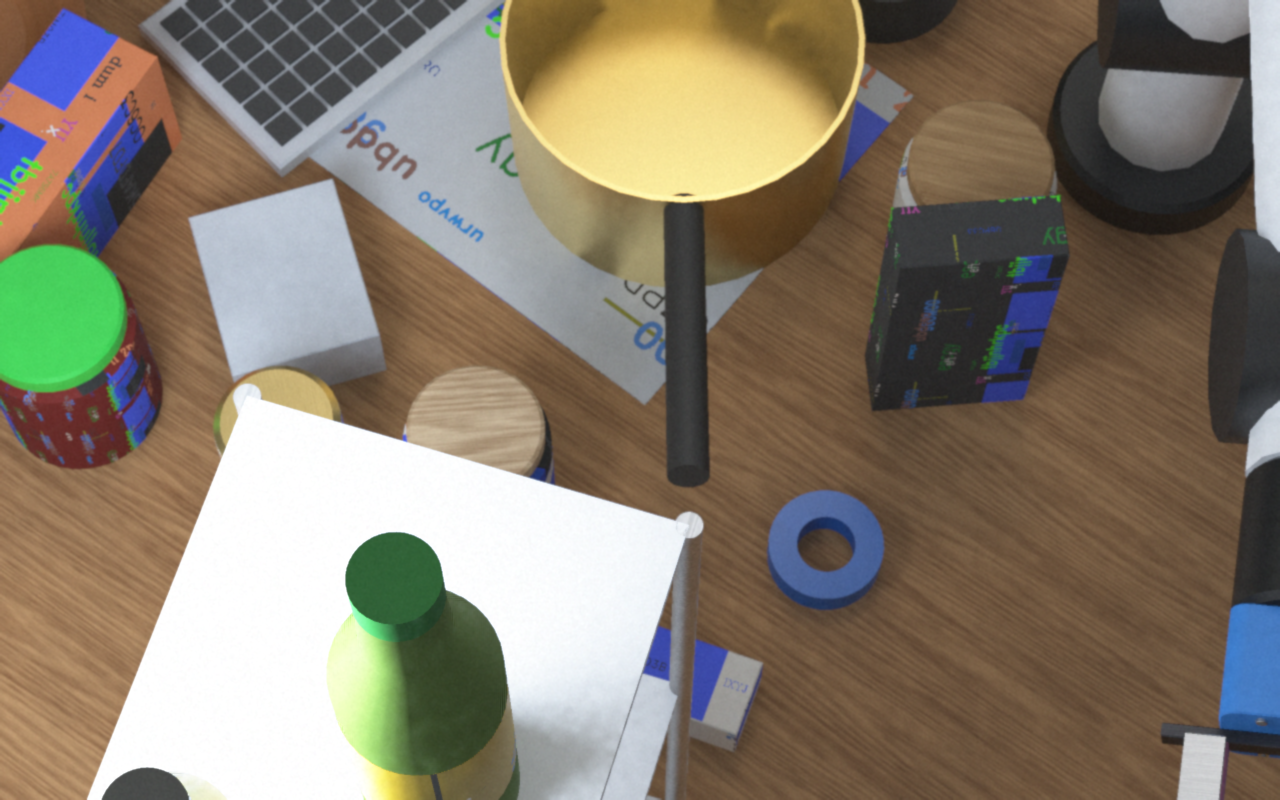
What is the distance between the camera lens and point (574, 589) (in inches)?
43.81

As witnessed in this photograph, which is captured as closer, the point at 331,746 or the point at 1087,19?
the point at 331,746

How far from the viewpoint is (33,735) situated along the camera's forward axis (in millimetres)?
1534

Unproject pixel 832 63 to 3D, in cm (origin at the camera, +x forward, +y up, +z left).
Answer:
(166.0, 19.5, -11.2)

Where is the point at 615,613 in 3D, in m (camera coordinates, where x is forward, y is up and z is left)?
(1.109, -0.083, 0.009)

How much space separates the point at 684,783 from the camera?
1.462 meters

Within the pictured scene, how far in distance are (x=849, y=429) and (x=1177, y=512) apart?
0.613ft

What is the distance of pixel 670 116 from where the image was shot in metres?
1.674

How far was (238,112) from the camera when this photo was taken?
65.55 inches

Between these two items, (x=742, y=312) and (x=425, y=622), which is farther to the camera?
(x=742, y=312)

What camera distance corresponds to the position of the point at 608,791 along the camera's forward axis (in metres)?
1.298

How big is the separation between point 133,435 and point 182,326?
81 mm

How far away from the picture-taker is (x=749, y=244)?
159.9cm

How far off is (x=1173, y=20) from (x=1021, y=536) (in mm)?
298

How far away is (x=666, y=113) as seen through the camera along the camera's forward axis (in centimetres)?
167.5

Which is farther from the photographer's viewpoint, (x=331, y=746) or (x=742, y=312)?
(x=742, y=312)

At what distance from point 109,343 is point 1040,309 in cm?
48.6

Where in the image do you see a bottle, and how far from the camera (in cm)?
[419, 681], 91.5 cm
